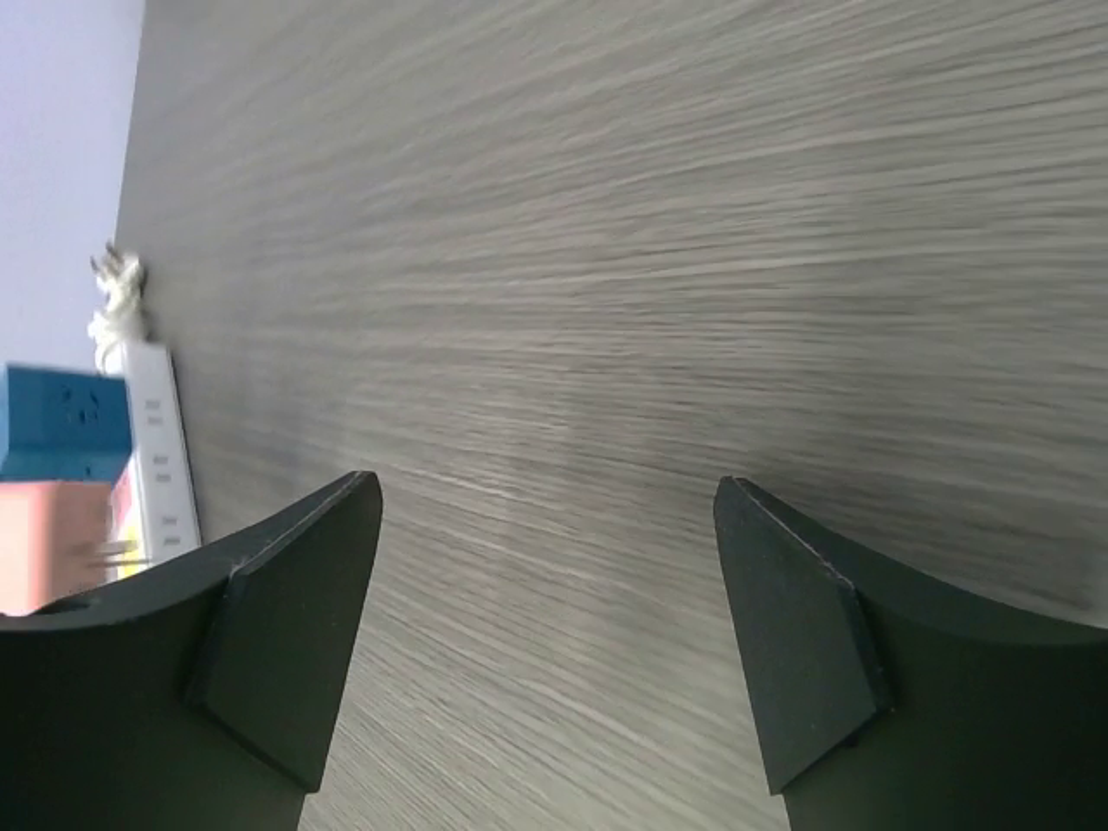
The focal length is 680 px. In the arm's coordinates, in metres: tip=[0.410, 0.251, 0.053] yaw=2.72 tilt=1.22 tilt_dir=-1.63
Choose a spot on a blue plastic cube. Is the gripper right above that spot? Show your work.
Blue plastic cube: at (63, 419)
Spot straight below the gripper: (646, 504)
Gap right in the picture: about -0.353 m
Gap up in the picture: about 0.058 m
Picture right, in the arm's axes = (cos(yaw), sin(yaw)) = (cos(2.72), sin(2.72)) = (-0.912, 0.409)
Picture up, in the arm's axes = (-sin(yaw), cos(yaw)) = (-0.409, -0.912)
Move = gap right * picture right + gap up * picture up = -0.353 * (-0.912, 0.409) + 0.058 * (-0.409, -0.912) = (0.298, -0.197) m
New position = tip + move = (0.410, 0.251) + (0.298, -0.197) = (0.708, 0.054) m
Distance to move = sqrt(0.298^2 + (-0.197)^2) = 0.357 m
Lined up (within 0.02 m)? 0.357 >= 0.02, so no
